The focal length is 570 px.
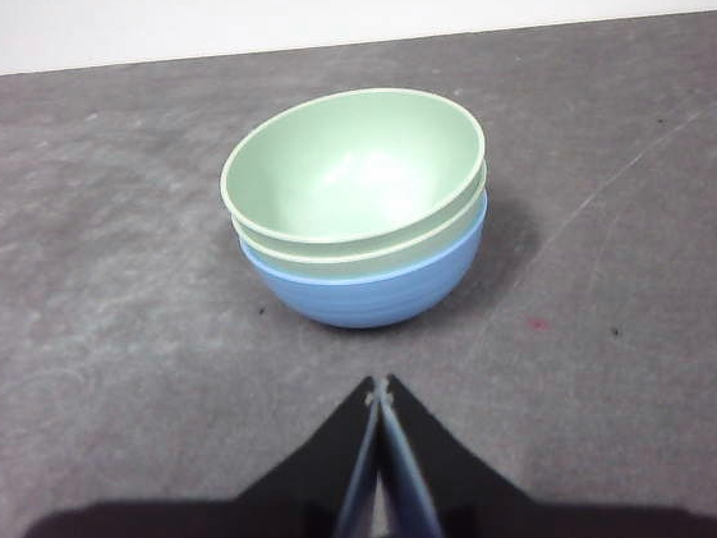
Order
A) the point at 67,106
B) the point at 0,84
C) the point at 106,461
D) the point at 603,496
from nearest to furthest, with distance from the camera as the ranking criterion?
the point at 603,496 < the point at 106,461 < the point at 67,106 < the point at 0,84

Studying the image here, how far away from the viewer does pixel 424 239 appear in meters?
0.261

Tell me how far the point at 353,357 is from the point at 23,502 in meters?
0.165

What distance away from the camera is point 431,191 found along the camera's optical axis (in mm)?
336

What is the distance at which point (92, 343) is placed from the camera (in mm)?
350

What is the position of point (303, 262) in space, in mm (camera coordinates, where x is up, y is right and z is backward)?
(3, -25, -263)

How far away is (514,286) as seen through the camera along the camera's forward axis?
1.069ft

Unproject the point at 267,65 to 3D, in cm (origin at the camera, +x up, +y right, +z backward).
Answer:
(25.6, -11.4, -73.9)

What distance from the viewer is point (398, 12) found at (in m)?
0.714

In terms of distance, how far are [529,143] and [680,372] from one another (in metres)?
0.247

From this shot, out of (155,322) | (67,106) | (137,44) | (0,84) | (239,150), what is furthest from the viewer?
(0,84)

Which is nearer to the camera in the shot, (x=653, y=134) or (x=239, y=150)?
(x=239, y=150)

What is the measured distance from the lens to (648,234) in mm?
341

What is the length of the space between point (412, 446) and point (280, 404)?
0.658 feet

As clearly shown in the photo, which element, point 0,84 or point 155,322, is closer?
point 155,322

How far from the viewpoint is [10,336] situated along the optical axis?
368 mm

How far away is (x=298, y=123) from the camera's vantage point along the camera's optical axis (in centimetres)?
34.4

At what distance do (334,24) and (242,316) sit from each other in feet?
1.709

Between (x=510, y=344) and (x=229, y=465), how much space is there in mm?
148

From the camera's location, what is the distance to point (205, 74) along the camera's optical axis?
0.750 meters

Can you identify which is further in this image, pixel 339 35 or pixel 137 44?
pixel 137 44

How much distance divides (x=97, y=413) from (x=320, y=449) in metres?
0.249

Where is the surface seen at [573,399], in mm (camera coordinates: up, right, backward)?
(-59, 98, -258)
